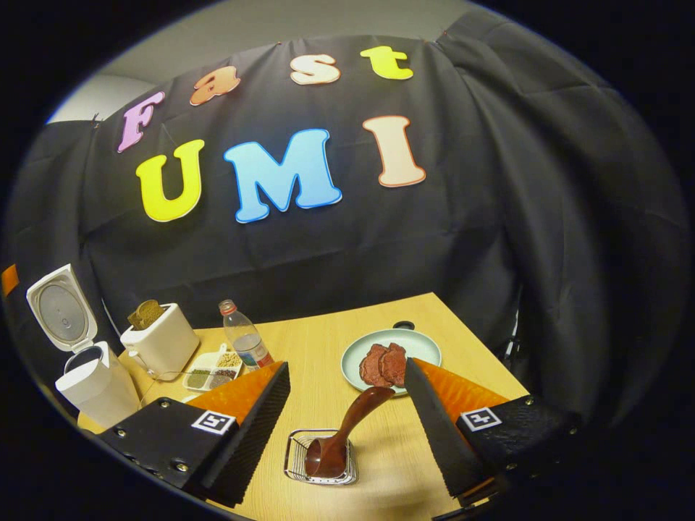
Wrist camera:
Estimate how far from the lens the spot at pixel (216, 407) is.
=> 7.4 cm.
How far away from the viewer does the spot at pixel (156, 329) sit?
=> 40.2 cm.
At what distance from the camera does the spot at pixel (195, 274) appear?
=> 70.6 cm.
